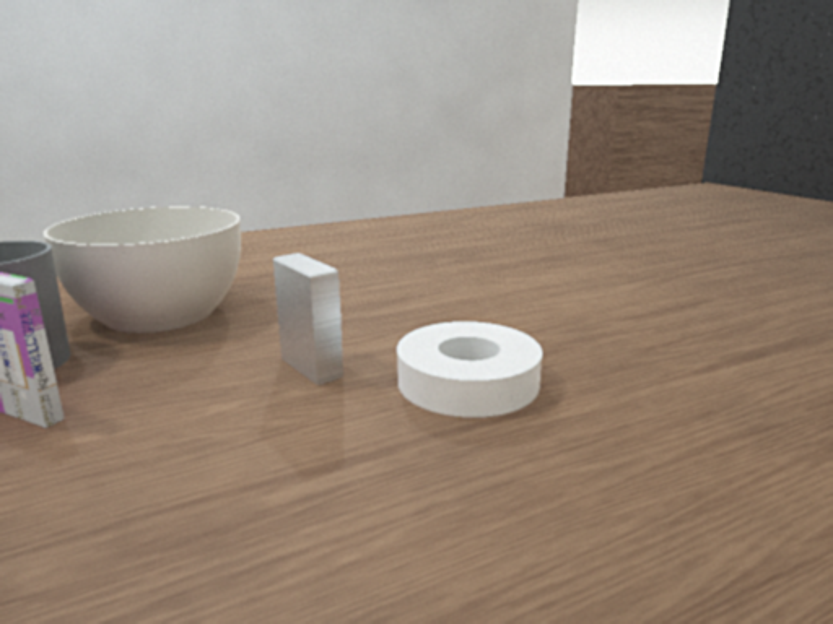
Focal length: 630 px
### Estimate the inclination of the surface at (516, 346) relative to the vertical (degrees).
90°

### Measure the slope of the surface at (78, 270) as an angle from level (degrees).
84°

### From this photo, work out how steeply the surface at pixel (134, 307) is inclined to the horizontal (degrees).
63°

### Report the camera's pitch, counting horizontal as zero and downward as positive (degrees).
20°

